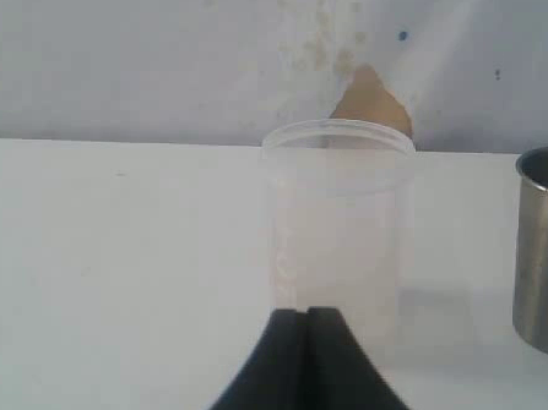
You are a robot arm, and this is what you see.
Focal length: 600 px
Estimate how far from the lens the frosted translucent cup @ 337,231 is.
364 mm.

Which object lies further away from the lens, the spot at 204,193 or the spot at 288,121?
The spot at 288,121.

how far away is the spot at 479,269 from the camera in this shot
497 mm.

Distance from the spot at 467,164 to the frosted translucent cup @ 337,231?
385 mm.

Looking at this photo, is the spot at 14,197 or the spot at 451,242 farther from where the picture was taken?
The spot at 14,197.

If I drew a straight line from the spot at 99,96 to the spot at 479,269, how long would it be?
484 mm.

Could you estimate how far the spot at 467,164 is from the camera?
694 mm.

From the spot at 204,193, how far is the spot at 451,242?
251 mm.

